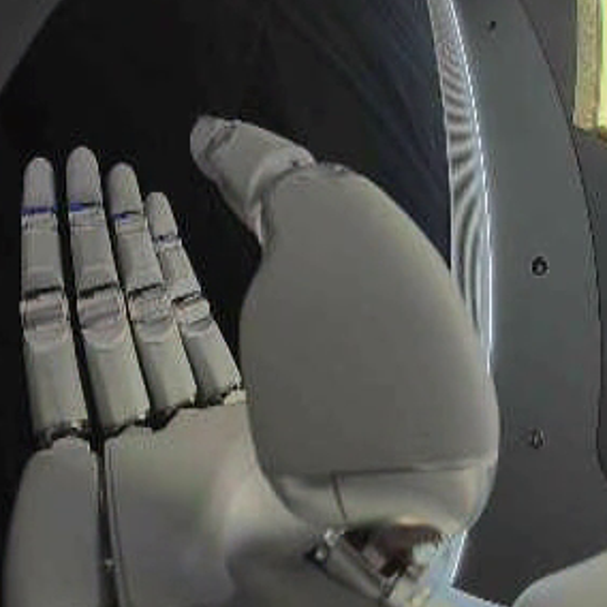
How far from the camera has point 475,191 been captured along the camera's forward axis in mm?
1330

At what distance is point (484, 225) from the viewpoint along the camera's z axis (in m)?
1.312

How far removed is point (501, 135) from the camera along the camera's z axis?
4.108 ft

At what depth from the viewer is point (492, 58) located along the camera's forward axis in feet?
4.101

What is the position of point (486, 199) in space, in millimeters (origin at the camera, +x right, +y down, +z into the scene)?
(964, -380, 1324)

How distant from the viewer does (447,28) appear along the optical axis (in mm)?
1469

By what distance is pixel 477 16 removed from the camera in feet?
4.253

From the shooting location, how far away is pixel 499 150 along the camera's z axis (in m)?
1.266

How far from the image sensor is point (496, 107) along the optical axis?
1262mm

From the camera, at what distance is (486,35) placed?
4.156 ft
